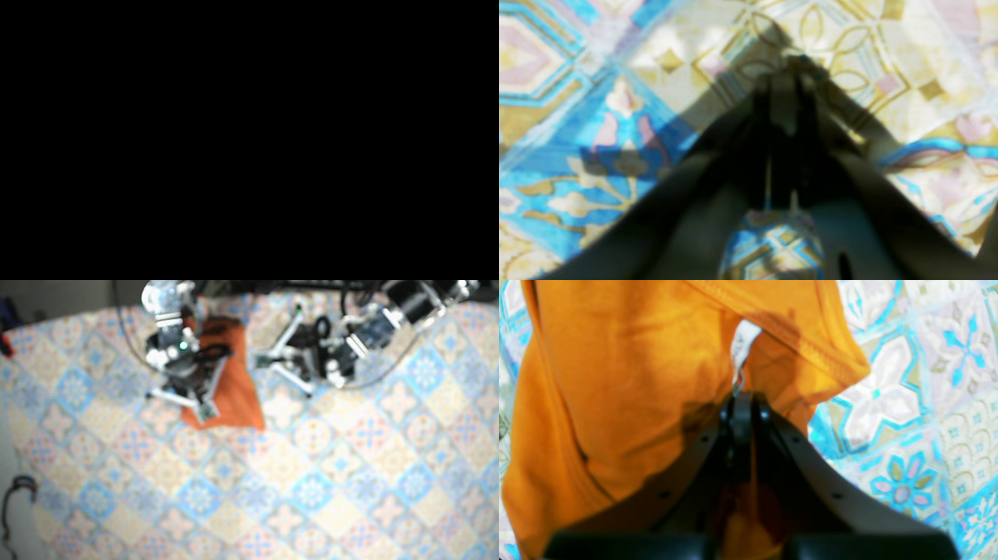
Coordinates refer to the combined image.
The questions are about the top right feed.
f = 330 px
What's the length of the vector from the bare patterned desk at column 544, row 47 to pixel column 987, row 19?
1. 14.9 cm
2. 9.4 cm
1. 14.9 cm

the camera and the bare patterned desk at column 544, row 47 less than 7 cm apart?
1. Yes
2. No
2. No

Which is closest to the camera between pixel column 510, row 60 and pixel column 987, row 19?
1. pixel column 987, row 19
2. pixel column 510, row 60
1. pixel column 987, row 19

